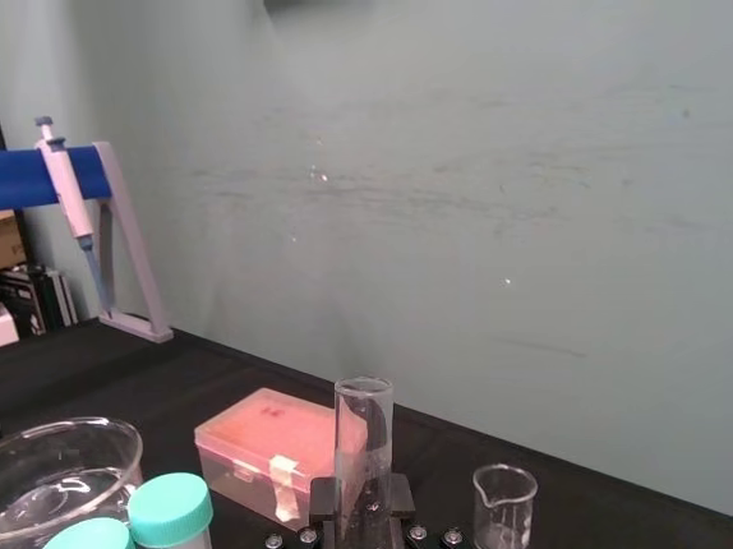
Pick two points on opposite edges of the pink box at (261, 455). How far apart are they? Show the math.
True span ≈ 9.3 cm
Opposite edges: (238, 502), (291, 397)
Apparent span = √((291 - 238)² + (502 - 397)²) = 118 px
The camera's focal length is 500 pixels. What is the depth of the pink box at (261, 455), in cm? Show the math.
Depth = focal length · true span / apparent span = 500 · 9.3 / 118 = 39.4 cm
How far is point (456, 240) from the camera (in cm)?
72.6
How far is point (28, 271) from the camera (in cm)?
104.9
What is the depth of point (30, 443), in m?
0.28
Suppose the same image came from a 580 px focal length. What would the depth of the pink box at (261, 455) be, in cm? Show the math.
Depth = focal length · true span / apparent span = 580 · 9.3 / 118 = 45.7 cm
